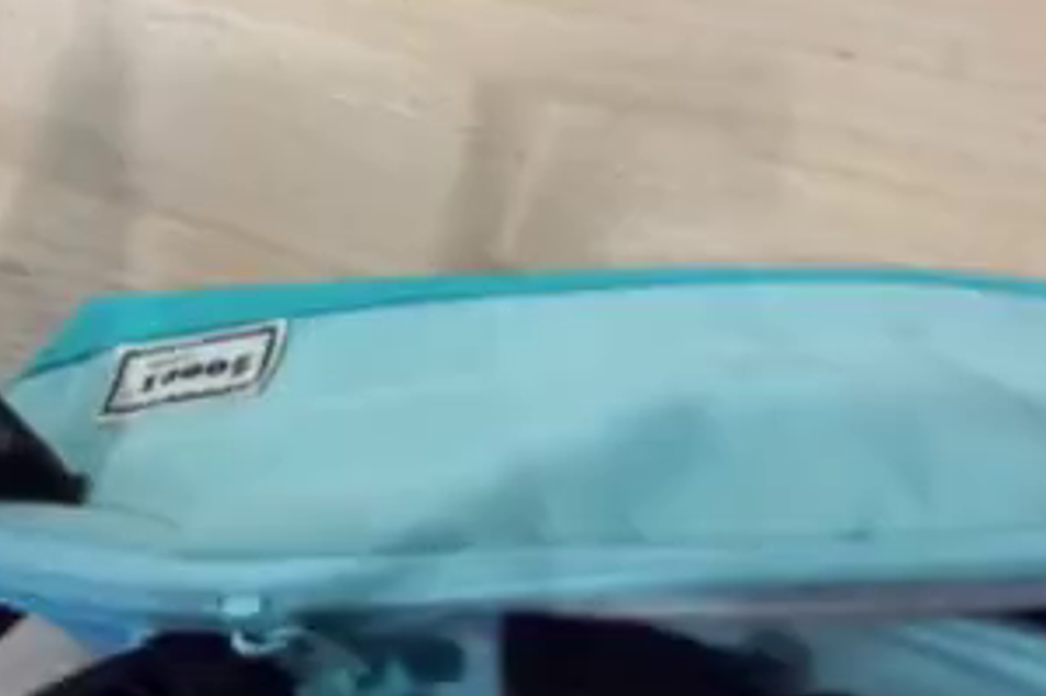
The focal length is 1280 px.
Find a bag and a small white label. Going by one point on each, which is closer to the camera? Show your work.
Bag: pixel (816, 466), depth ≈ 19.1 cm
Small white label: pixel (187, 368), depth ≈ 23.1 cm
Comparison: 19.1 < 23.1
Closer to the camera: bag
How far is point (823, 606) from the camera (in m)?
0.184
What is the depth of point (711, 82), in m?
0.250
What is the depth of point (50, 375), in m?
0.242
